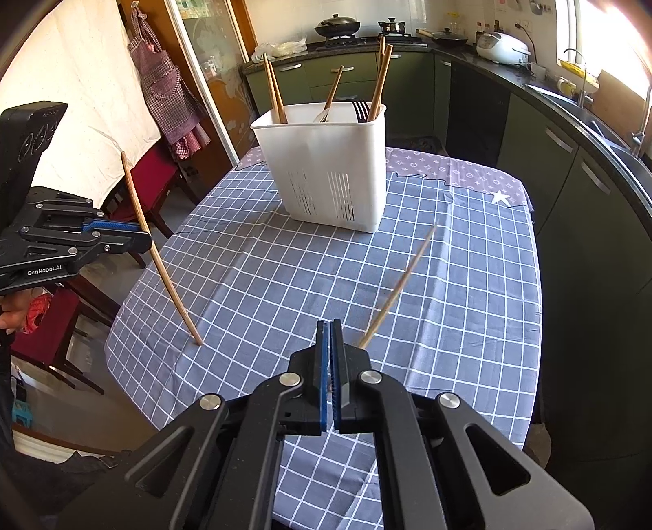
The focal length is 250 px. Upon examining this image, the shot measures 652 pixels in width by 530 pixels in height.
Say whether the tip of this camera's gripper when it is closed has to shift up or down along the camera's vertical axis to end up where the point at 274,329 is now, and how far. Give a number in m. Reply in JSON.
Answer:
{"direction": "down", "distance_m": 0.031}

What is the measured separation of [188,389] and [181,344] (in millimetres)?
63

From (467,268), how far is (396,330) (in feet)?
0.395

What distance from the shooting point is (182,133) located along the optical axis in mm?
1023

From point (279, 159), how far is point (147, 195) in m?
1.216

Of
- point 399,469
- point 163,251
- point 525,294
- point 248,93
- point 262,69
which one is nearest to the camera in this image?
point 399,469

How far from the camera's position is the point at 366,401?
0.235 ft

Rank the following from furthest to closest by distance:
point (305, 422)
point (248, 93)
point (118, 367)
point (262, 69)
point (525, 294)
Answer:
point (248, 93) > point (262, 69) > point (118, 367) > point (525, 294) > point (305, 422)

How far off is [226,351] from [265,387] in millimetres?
223

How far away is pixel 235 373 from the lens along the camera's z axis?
251 mm

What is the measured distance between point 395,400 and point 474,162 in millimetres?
1425

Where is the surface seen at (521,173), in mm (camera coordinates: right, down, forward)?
(758, -366, 688)

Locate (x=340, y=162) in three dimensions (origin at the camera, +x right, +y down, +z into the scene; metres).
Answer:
(0.017, -0.110, 0.244)

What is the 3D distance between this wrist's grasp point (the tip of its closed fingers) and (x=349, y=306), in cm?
14.8

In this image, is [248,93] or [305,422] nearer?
[305,422]

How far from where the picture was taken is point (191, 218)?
1.412 feet

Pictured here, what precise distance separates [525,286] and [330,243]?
0.266m

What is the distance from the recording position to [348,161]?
0.238 meters

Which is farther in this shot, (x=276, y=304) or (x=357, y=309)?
(x=276, y=304)

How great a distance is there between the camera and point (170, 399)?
239mm

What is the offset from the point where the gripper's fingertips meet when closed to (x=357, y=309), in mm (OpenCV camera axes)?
(35, 7, 142)

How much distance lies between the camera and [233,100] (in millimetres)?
1209

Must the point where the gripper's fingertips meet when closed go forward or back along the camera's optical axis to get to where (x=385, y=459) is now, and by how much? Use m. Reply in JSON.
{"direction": "back", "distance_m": 0.082}

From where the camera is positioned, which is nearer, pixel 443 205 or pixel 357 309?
pixel 357 309

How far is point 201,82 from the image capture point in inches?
33.28

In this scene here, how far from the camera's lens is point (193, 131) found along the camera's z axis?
1.087 meters

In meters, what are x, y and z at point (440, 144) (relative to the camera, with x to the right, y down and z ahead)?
(0.892, -0.952, 1.597)
